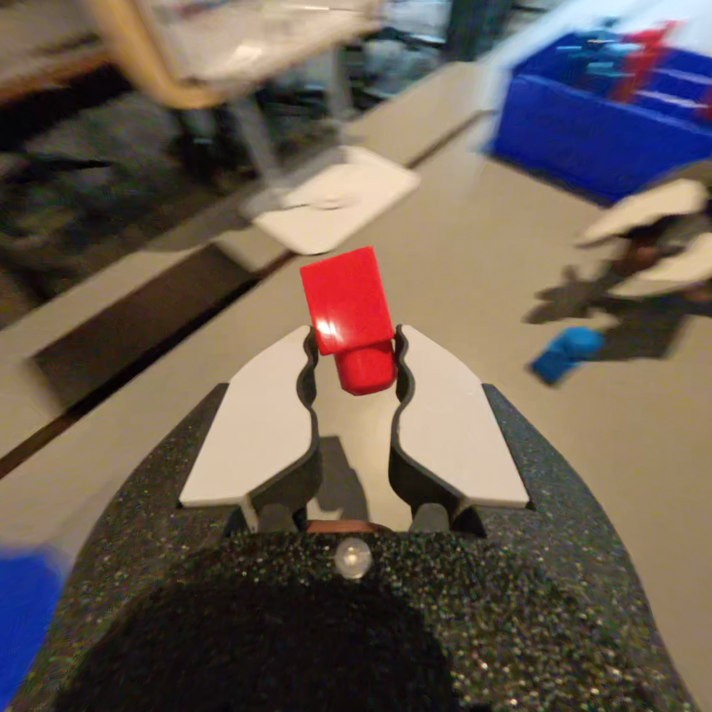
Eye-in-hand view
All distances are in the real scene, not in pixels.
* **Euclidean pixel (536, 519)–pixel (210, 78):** 0.42 metres
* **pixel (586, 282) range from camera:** 0.36 metres
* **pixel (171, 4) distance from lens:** 0.26 metres
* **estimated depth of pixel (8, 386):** 0.32 metres
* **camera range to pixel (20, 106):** 1.08 metres
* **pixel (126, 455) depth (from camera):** 0.28 metres
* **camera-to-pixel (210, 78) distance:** 0.29 metres
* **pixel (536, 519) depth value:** 0.06 metres
